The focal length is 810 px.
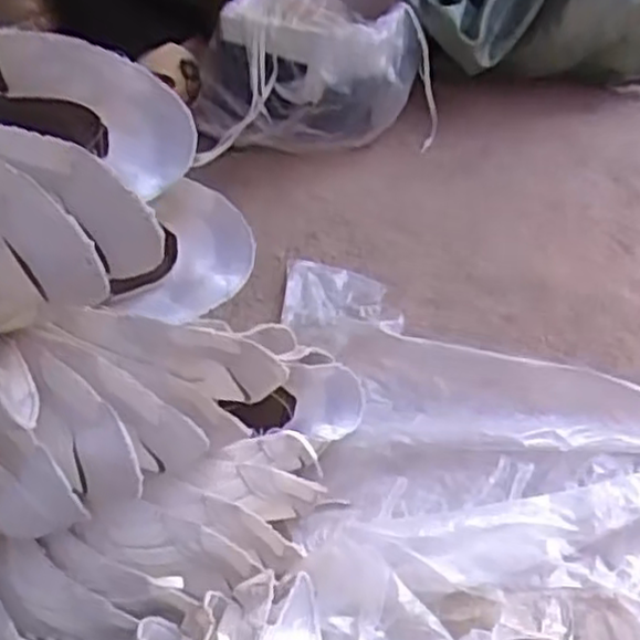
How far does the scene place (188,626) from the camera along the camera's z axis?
1.851ft

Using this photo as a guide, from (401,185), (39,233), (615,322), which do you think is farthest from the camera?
(401,185)

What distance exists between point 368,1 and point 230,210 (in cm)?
69.0

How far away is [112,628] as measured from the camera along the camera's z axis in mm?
576

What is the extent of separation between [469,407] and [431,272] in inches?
9.46

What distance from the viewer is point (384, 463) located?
768 mm

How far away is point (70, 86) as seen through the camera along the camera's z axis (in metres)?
0.620

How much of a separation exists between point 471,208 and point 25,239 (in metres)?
0.795

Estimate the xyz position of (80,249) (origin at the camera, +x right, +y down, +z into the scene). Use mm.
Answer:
(-125, -37, 424)

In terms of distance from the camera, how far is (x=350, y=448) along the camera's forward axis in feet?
2.539

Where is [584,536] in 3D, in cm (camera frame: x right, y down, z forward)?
(23.4, 19.2, 70.5)

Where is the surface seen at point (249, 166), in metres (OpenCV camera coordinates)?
(-0.100, -0.216, 1.147)

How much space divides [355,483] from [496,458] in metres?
0.142

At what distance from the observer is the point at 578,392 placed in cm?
83.4

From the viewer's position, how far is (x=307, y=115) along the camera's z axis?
1.127m

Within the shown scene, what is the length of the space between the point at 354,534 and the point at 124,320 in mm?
268

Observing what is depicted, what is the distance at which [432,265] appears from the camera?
102.2 centimetres

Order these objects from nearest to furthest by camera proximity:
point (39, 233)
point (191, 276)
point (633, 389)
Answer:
point (39, 233) < point (191, 276) < point (633, 389)

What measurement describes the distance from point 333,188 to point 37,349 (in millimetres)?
676

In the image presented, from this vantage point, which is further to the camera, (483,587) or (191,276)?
(191,276)

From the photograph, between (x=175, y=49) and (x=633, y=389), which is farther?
(x=175, y=49)

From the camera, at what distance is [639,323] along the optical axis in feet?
3.142

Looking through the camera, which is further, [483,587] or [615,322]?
[615,322]
